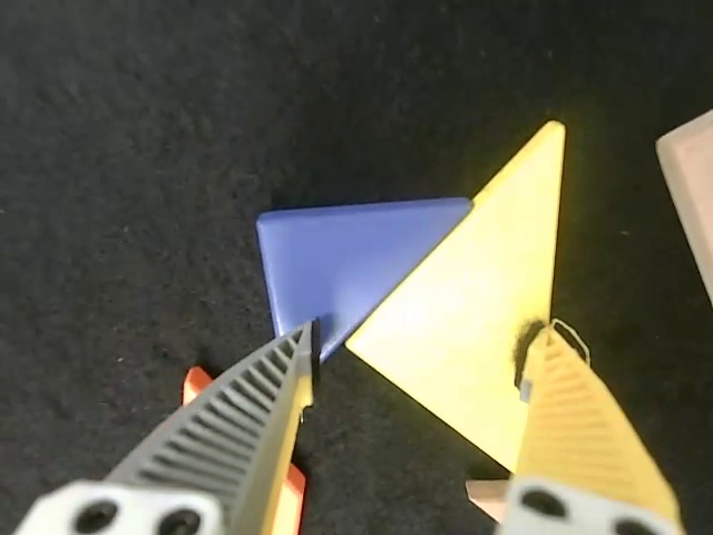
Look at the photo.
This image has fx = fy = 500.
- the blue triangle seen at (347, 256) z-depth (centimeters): 12.1
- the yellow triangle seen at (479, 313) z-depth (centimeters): 12.4
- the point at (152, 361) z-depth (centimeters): 14.3
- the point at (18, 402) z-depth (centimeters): 15.1
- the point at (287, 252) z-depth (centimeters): 12.1
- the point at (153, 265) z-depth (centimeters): 13.3
